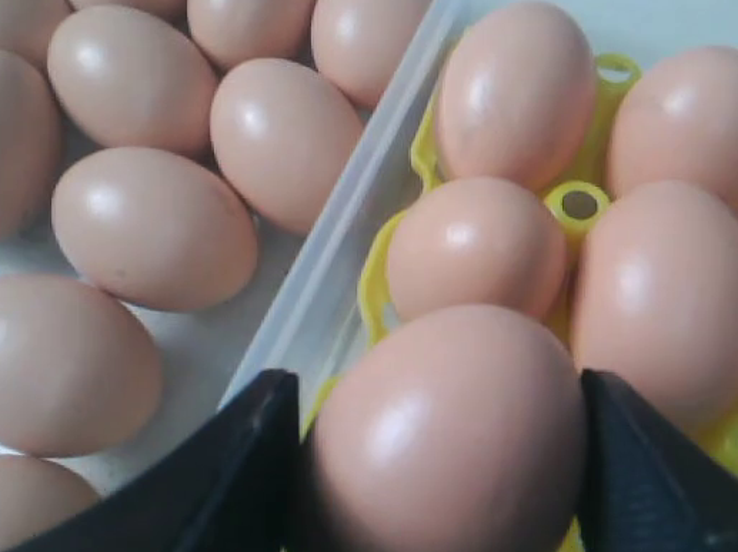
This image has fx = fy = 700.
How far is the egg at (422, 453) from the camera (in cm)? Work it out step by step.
Actual size ~ 4.1 cm
Edge pixels: (304, 453), (584, 455)
Size in the image = sqrt((584 - 304)**2 + (455 - 453)**2) = 280 px
Depth = focal length * actual size / size in the image = 700 * 4.1 / 280 = 10.2 cm
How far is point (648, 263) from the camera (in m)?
0.149
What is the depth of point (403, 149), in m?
0.181
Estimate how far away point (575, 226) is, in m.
0.169
